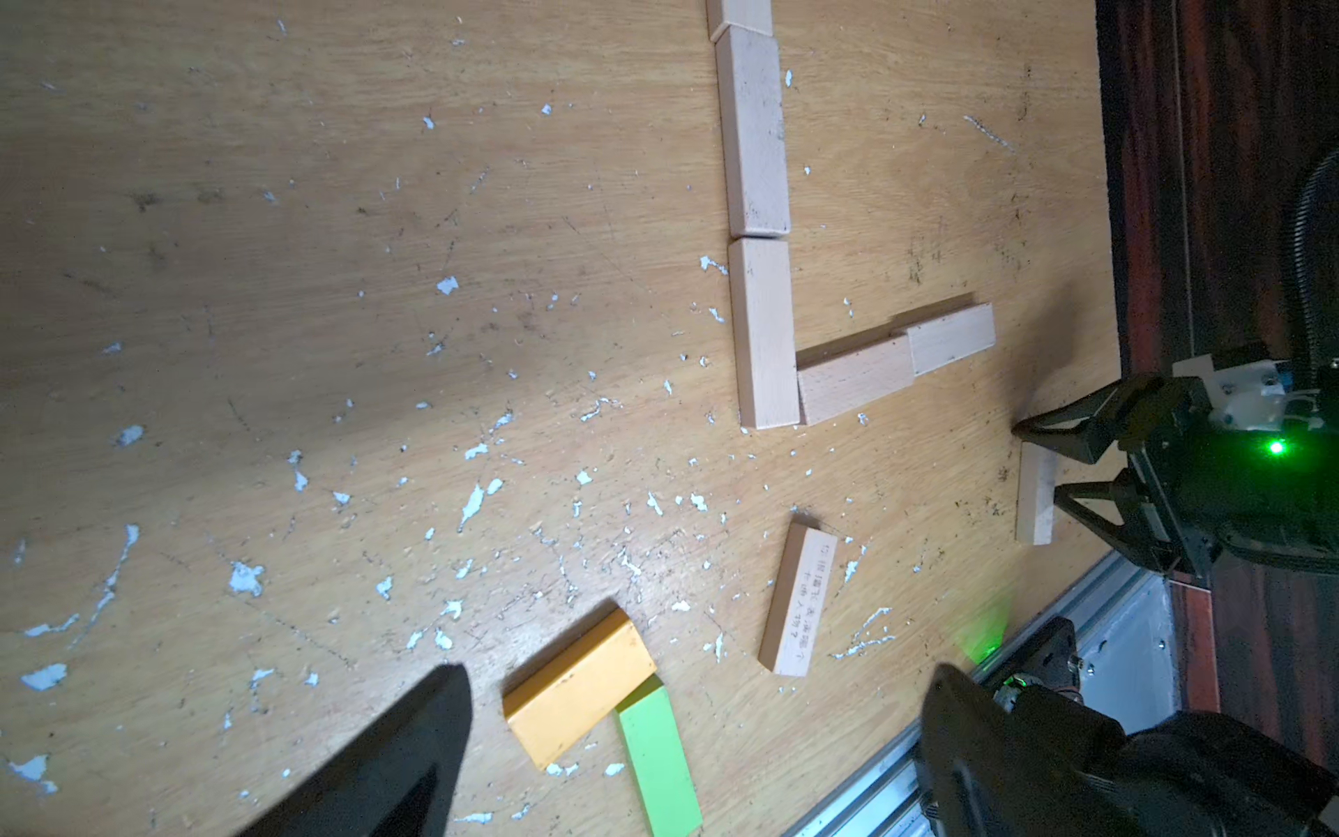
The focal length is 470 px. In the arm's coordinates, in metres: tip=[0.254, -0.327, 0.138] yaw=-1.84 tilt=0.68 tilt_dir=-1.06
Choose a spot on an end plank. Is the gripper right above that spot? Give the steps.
End plank: pixel (1035, 519)
Going straight down, the gripper lands at: (542, 545)
Gap right in the picture ≈ 0.373 m
Gap up in the picture ≈ -0.024 m (measured parallel to the ground, though from here the point appears above the landing spot)
Picture right, in the arm's axes = (cos(yaw), sin(yaw)) = (cos(-1.84), sin(-1.84)) = (-0.266, -0.964)
Picture up, in the arm's axes = (-sin(yaw), cos(yaw)) = (0.964, -0.266)
Move = gap right × picture right + gap up × picture up = 0.373 × (-0.266, -0.964) + (-0.024) × (0.964, -0.266) = (-0.122, -0.353) m
Goal = tip + move = (0.254, -0.327) + (-0.122, -0.353) = (0.132, -0.680) m
Length of the move = √((-0.122)² + (-0.353)²) = 0.373 m
Lined up (within 0.02 m)? 0.373 ≥ 0.02, so no
